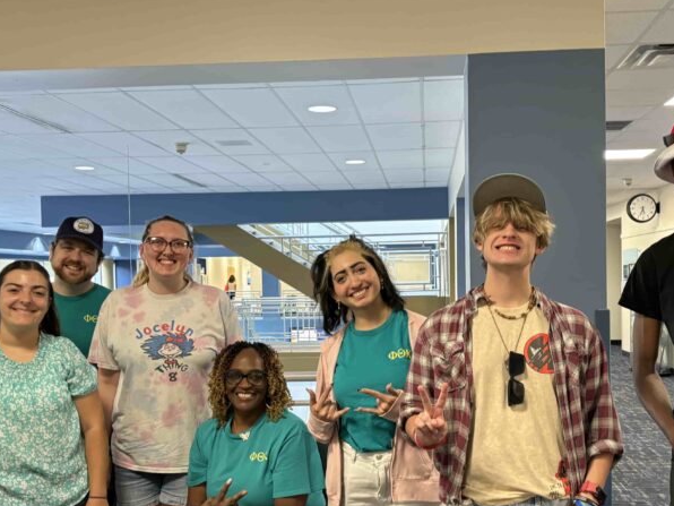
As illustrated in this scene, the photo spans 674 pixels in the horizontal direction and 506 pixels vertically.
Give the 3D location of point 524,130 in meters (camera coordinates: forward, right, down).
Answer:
(2.99, 0.71, -0.46)

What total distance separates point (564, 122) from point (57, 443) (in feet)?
6.88

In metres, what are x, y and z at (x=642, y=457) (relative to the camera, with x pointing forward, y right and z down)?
(6.03, 2.39, 1.60)

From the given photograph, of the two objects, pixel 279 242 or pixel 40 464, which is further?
pixel 279 242

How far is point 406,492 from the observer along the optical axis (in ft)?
6.83

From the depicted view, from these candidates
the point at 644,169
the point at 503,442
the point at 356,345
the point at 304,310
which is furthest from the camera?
the point at 304,310

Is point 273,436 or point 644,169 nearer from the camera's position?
point 273,436

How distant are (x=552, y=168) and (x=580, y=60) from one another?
1.34 feet

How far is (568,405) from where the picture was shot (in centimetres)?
177

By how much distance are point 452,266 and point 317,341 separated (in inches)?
103

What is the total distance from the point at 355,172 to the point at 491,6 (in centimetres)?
668

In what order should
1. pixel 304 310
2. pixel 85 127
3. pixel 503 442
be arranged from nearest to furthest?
pixel 503 442 < pixel 85 127 < pixel 304 310

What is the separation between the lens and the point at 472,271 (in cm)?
302

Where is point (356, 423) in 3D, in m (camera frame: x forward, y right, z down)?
(2.21, 0.06, 0.49)

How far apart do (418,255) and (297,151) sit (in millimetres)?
8515

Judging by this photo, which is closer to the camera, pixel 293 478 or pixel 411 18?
pixel 293 478

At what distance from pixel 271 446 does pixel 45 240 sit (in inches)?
712

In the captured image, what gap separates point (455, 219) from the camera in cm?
950

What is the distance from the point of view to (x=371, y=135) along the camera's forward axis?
719cm

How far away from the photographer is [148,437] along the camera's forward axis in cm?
261

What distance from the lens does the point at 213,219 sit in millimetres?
11493

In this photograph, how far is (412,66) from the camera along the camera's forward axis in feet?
10.3

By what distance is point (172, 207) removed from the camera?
1170cm
